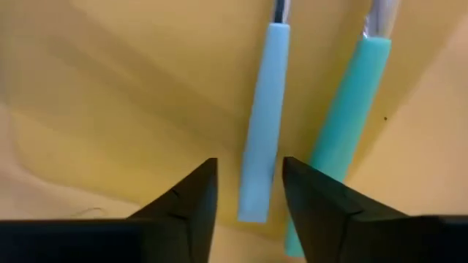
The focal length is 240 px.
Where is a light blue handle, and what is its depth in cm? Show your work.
Location: (263, 124)
Endpoints: (251, 108), (281, 113)
Span in pixels = sqrt((281 - 251)^2 + (113 - 108)^2) = 30 px
Physical span ≈ 1.2 cm
Depth = focal length * physical span / span in pixels = 240 * 1.2 / 30 = 9.6 cm
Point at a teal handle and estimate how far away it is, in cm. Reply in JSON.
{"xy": [350, 109], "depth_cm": 8.6}
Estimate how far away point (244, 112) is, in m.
0.106
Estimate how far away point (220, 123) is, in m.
0.109
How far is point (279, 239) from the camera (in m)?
0.141
